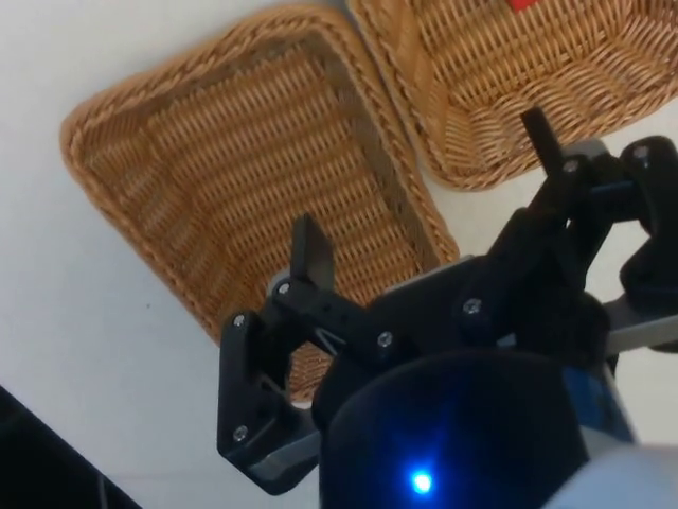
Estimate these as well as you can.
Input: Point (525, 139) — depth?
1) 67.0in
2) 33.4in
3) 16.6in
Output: 3
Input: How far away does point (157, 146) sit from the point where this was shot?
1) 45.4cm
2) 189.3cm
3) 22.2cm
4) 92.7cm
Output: 1
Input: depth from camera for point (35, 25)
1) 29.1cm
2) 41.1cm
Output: 2
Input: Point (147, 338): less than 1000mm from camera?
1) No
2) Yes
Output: 2
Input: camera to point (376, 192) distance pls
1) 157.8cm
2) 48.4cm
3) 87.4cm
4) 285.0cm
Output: 2
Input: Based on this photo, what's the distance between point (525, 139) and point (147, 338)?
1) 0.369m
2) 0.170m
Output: 1
